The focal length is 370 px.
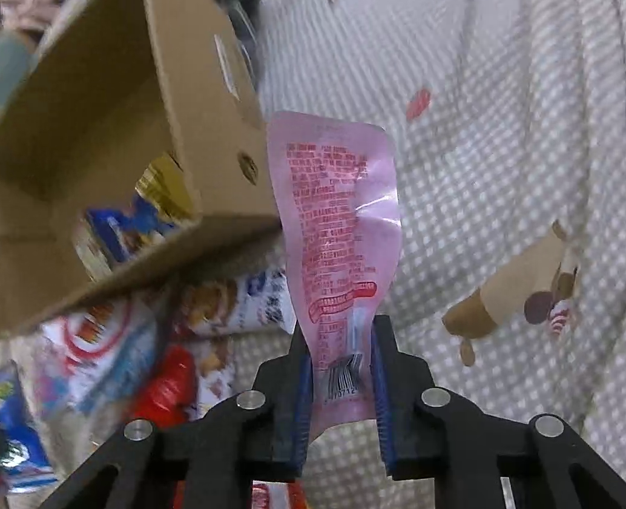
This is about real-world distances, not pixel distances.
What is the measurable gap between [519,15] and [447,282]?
0.192m

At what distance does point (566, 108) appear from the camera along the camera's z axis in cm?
15.4

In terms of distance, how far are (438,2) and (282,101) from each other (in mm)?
145

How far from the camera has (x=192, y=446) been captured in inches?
2.72

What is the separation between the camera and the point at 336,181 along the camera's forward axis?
0.363 feet

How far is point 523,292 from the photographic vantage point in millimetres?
164

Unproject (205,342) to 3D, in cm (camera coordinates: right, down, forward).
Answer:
(-6.8, 5.6, 22.3)

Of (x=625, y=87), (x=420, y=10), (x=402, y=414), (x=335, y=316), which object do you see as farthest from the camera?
(x=420, y=10)

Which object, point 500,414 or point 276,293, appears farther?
point 276,293

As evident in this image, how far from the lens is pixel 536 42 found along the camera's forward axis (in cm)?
17.1

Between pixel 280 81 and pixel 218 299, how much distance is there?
172 mm

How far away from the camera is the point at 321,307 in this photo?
109 mm

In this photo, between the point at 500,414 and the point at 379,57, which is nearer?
the point at 500,414

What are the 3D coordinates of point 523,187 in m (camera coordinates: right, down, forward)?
(0.111, -0.034, 0.172)

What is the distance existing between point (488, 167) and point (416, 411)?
0.160 metres

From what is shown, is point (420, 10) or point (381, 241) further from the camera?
point (420, 10)

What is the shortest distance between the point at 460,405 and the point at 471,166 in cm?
15.8

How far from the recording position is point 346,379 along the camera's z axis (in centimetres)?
11.0

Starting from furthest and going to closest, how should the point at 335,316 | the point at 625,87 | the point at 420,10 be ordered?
the point at 420,10 > the point at 625,87 > the point at 335,316

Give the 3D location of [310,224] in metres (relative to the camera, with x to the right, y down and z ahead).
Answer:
(-0.001, -0.009, 0.107)

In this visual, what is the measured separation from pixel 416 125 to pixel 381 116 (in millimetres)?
26

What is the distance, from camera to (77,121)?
299 mm

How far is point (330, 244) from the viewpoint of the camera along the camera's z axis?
111mm
